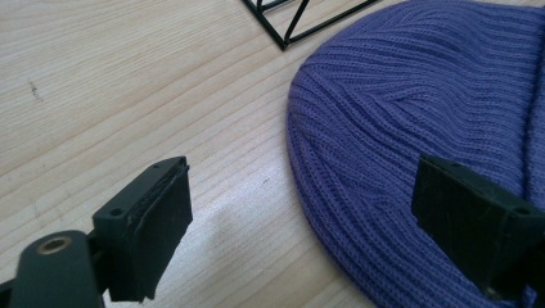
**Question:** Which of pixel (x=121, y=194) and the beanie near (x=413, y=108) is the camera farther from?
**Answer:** My answer is the beanie near (x=413, y=108).

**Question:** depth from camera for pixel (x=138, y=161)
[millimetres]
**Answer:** Estimated at 153 millimetres.

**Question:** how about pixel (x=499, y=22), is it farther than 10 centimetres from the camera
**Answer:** yep

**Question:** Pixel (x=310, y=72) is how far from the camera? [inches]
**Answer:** 6.3 inches.

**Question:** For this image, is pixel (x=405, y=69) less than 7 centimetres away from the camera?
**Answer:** nope

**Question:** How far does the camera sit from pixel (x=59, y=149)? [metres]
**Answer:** I'd estimate 0.154 metres.

